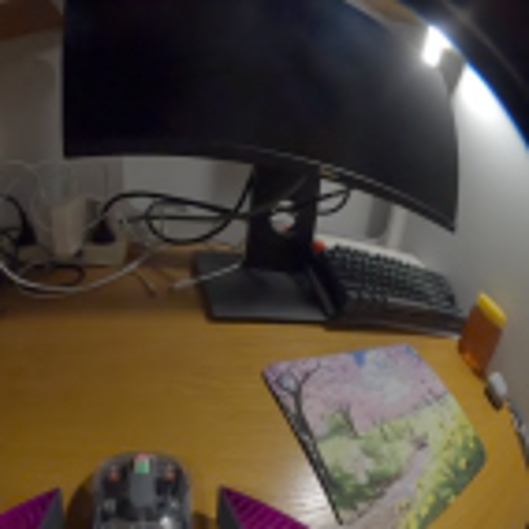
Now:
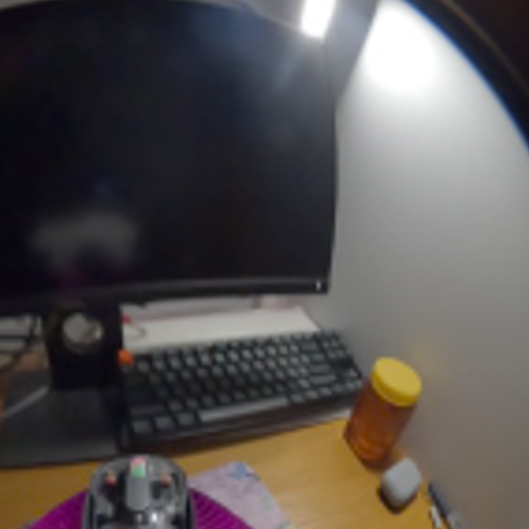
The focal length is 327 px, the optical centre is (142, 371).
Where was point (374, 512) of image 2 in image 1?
[485, 404]
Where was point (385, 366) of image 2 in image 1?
[485, 297]
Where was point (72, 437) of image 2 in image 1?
[283, 302]
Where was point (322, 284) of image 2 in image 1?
[450, 225]
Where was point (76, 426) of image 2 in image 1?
[281, 295]
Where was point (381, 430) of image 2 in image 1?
[484, 347]
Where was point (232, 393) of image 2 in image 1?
[399, 290]
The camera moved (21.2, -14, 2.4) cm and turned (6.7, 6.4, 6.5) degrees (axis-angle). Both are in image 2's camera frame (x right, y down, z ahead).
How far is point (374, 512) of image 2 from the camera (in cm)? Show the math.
In image 1: (485, 404)
Lens distortion: too large to triangulate
Depth: about 27.9 cm
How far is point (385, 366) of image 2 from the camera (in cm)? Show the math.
In image 1: (485, 297)
Lens distortion: too large to triangulate
Depth: about 31.6 cm
